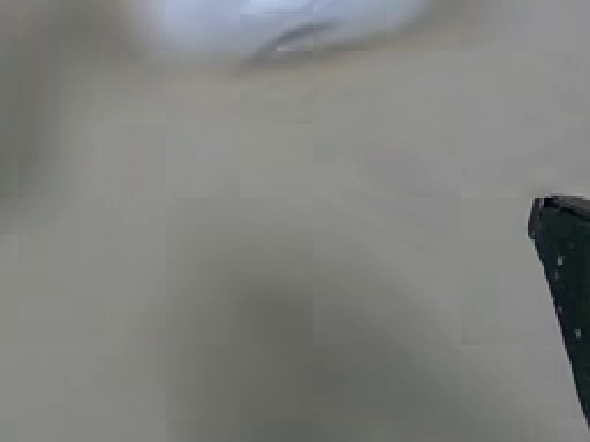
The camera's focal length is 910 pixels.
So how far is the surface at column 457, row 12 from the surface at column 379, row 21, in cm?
About 1.3 centimeters.
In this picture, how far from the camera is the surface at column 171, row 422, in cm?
Depth: 11.7 centimeters.
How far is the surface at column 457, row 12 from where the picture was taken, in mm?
Depth: 156 millimeters.
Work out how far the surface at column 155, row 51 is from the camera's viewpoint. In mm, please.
That's 152 millimeters.
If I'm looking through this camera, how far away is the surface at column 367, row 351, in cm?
Approximately 12.2 centimeters.
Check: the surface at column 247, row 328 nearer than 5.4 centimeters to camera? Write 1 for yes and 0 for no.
0
